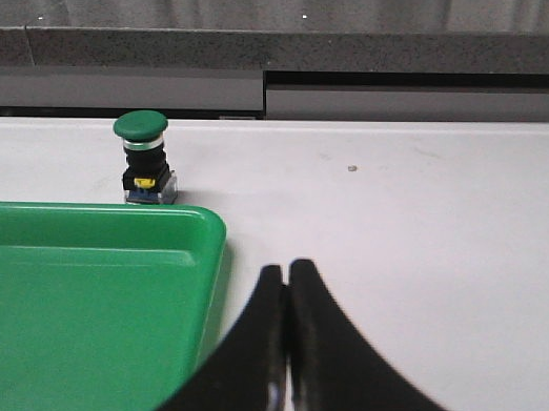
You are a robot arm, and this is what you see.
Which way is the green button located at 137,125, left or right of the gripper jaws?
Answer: left
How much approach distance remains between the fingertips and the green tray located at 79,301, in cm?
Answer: 17.8 cm
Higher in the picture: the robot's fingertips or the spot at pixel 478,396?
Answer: the robot's fingertips
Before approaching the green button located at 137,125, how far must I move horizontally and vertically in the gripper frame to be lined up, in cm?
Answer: left by 10.9 cm, then down by 3.6 cm
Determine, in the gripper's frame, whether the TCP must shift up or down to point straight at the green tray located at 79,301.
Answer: down
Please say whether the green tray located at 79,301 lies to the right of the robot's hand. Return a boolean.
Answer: false
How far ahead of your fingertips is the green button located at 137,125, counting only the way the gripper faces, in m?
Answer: 0.258 m
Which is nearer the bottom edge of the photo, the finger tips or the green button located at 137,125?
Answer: the finger tips
